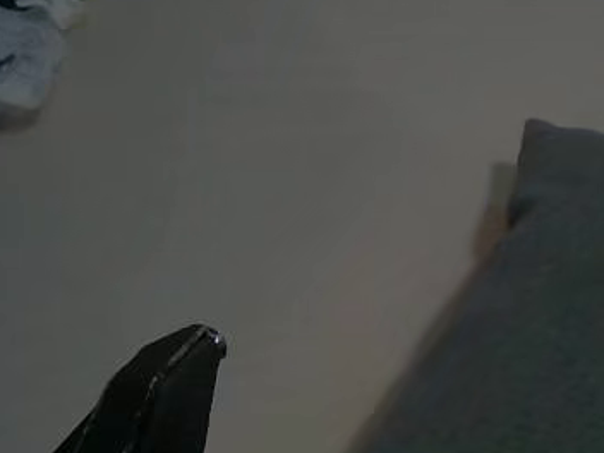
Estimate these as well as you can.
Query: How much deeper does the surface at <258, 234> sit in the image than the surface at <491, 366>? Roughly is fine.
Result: around 24 cm
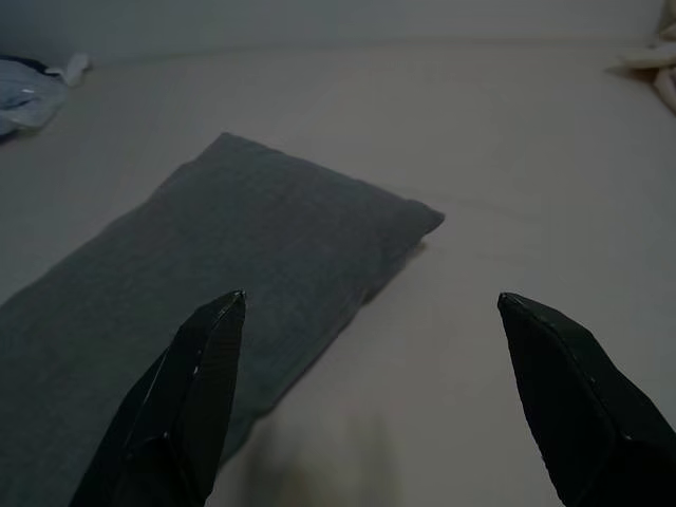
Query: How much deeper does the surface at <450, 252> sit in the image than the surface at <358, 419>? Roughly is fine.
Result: around 11 cm
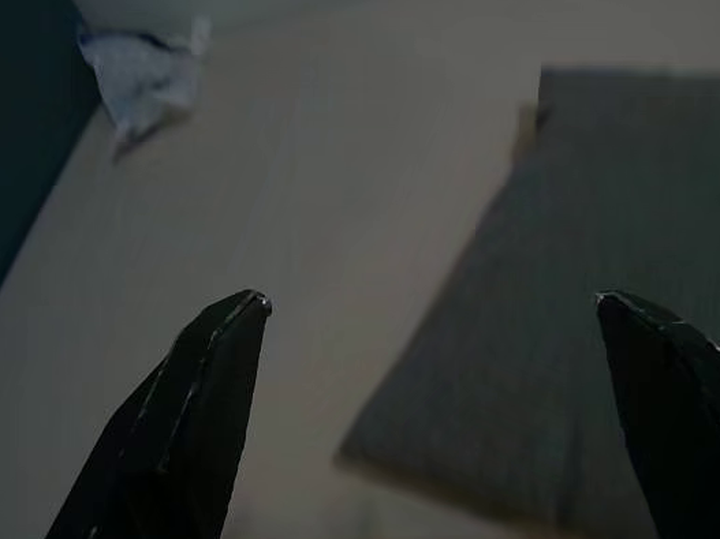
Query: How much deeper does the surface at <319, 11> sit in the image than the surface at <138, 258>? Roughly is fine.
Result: around 25 cm
